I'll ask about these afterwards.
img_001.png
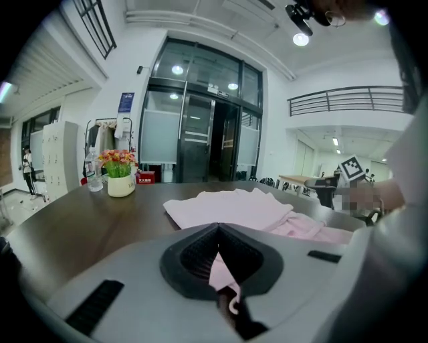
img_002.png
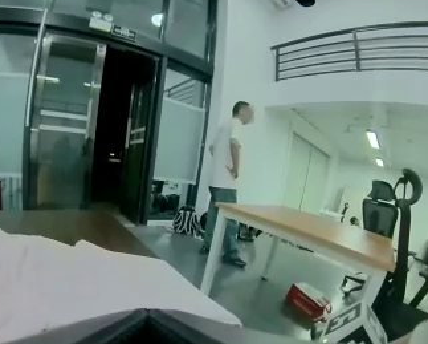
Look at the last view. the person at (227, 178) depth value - 2.18 m.
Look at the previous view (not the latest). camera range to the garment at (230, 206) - 0.35 m.
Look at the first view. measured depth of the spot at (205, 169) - 2.72 m.
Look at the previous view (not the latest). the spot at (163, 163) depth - 2.33 m.
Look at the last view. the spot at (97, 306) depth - 0.18 m.
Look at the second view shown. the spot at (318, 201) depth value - 6.83 m.
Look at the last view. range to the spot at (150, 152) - 2.73 m.
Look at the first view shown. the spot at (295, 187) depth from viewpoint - 3.37 m.
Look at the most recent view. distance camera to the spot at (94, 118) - 2.18 m.
